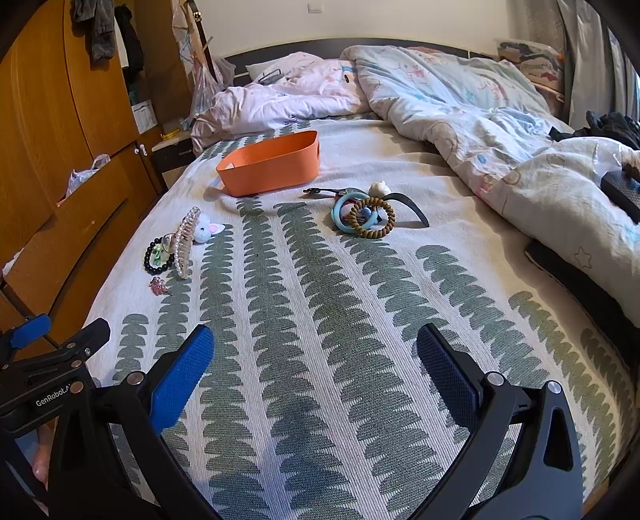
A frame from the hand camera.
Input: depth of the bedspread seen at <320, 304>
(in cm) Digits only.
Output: 23.3
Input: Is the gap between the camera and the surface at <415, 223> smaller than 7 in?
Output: nope
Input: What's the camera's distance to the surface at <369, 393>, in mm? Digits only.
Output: 159
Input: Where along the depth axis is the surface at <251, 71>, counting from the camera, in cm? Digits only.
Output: 110.8
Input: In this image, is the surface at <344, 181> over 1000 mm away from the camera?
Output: nope
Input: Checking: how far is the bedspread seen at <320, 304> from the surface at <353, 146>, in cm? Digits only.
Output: 46.1
